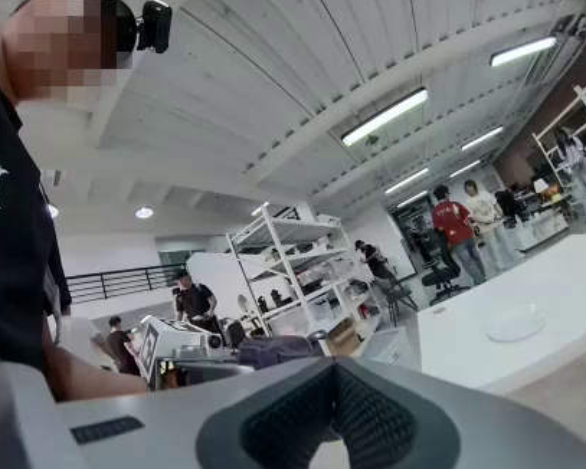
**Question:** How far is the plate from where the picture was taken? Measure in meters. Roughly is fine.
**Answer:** 0.4

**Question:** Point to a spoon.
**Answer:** Spoon not visible

